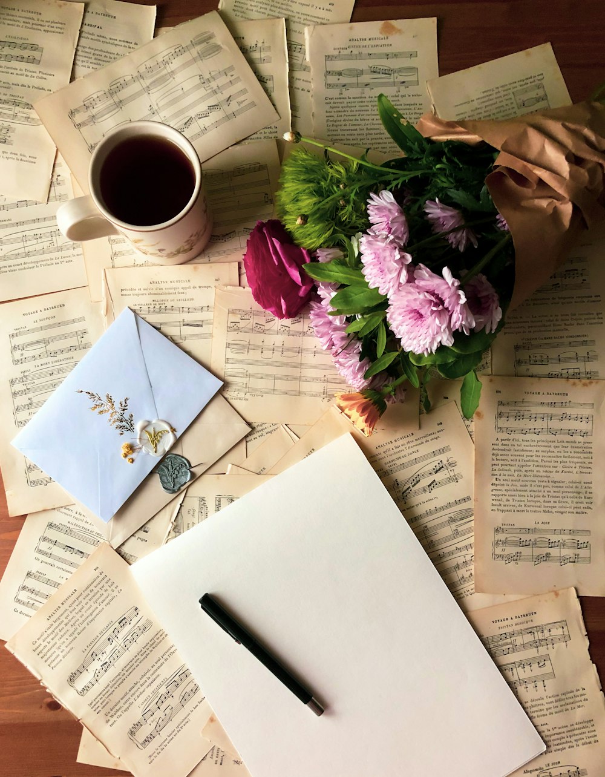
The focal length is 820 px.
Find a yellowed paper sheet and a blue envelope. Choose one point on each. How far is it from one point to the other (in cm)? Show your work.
Yellowed paper sheet: pixel (153, 97), depth ≈ 71.5 cm
Blue envelope: pixel (118, 414), depth ≈ 69.0 cm
Offset across the image ≈ 27.8 cm
Depth offset = 71.5 - 69.0 = 2.5 cm
Distance = √(offset across the image² + depth offset²) = √(27.8² + 2.5²) = 27.9 cm
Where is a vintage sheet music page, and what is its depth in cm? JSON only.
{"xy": [419, 483], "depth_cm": 68.8}
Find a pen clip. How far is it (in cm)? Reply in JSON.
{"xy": [218, 621], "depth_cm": 65.9}
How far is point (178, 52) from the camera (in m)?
0.71
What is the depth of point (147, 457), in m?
0.69
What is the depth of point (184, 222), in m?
0.64
